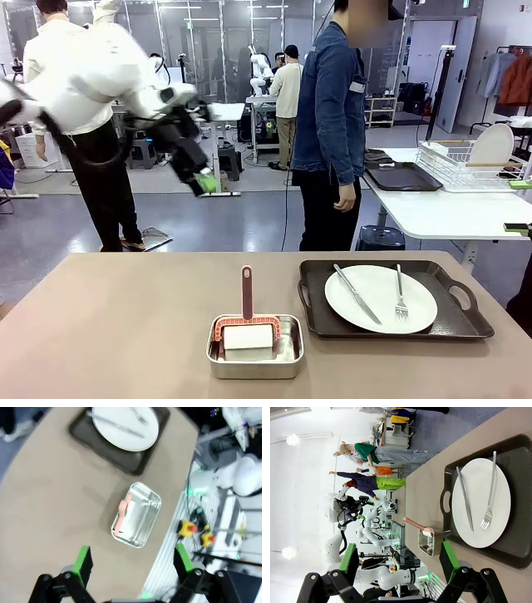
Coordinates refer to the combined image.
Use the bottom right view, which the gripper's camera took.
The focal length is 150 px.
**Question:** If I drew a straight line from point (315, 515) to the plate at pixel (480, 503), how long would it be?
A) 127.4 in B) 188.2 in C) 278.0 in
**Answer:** B) 188.2 in

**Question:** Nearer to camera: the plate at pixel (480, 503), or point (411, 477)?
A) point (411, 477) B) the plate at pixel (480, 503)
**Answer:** B) the plate at pixel (480, 503)

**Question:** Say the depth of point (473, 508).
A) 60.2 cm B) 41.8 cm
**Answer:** B) 41.8 cm

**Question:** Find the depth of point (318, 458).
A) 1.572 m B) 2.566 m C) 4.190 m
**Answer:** C) 4.190 m

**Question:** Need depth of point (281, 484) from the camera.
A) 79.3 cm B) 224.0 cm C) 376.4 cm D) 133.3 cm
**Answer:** C) 376.4 cm

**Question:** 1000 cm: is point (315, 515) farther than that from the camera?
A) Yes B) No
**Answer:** B) No

